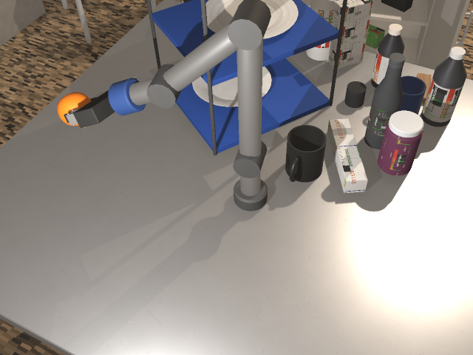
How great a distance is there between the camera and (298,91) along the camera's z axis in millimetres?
1338

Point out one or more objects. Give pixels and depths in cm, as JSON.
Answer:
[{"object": "jar", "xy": [400, 143], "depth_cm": 108.6}, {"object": "bottle", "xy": [384, 52], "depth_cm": 127.5}]

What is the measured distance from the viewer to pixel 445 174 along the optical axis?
116.4cm

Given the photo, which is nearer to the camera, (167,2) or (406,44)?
(167,2)

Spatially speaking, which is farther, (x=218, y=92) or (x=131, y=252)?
(x=218, y=92)

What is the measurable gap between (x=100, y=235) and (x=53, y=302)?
0.526 feet

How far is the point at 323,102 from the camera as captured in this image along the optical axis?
130.9cm

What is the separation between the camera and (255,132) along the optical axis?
96.0cm

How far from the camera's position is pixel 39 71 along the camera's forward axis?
263.3cm

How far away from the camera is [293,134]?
1.147 meters

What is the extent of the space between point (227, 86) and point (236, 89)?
0.027 meters

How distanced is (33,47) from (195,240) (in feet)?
6.906

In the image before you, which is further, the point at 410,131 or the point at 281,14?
the point at 281,14

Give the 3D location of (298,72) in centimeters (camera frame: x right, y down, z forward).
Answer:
(15.9, -27.2, 138.8)

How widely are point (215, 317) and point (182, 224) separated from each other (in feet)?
0.715

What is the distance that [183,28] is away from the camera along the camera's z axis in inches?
46.77

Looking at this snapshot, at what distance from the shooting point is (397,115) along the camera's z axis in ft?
3.604

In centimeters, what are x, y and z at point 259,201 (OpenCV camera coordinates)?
(4.7, 4.9, 109.2)
